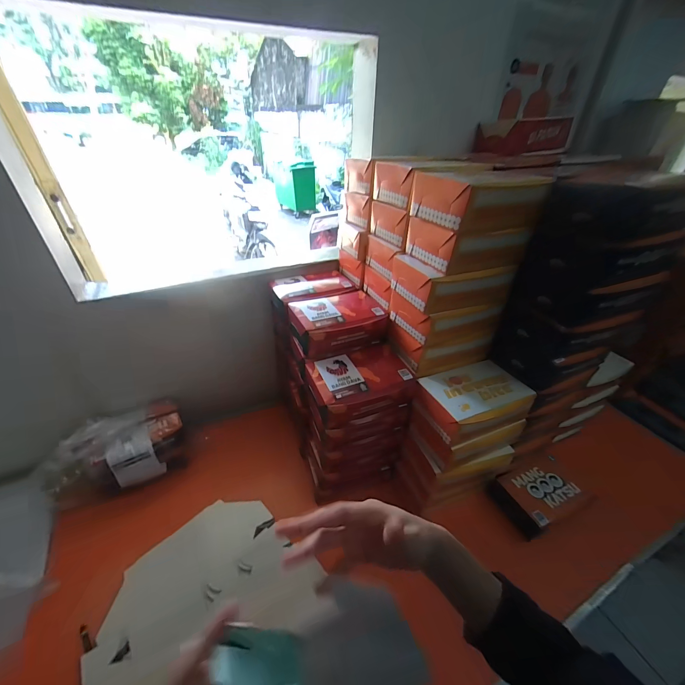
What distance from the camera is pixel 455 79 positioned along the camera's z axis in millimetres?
757

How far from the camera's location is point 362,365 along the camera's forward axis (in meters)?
0.577

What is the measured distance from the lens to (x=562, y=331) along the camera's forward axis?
19.22 inches

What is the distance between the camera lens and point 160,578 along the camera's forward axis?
0.543 m

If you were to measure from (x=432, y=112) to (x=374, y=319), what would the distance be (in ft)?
2.047

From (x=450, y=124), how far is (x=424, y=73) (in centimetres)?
13.6

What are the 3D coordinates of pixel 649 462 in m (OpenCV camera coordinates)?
(1.008, 0.396, 1.018)

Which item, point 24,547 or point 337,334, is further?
point 24,547

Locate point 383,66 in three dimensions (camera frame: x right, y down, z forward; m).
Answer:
(0.106, -0.720, 0.807)

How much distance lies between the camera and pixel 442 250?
45.7 cm

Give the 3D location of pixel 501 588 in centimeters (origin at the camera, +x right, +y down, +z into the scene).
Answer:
(16.5, 25.6, 32.2)

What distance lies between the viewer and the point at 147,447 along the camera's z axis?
25.93 inches

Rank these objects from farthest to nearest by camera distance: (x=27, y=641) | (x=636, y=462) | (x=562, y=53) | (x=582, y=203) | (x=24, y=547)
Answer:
(x=636, y=462), (x=562, y=53), (x=24, y=547), (x=27, y=641), (x=582, y=203)

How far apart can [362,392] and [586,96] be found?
1078mm

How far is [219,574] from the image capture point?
550mm

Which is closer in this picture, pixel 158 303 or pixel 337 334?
pixel 337 334

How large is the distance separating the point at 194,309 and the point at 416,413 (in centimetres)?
54.7

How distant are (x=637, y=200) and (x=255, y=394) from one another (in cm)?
77.6

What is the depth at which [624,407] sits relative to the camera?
3.154 feet

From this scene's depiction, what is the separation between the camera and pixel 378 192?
1.885 ft

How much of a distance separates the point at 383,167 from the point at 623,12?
0.833m

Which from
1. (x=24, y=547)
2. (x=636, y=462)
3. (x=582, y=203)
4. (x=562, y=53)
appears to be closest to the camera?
(x=582, y=203)

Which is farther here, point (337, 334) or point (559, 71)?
point (559, 71)
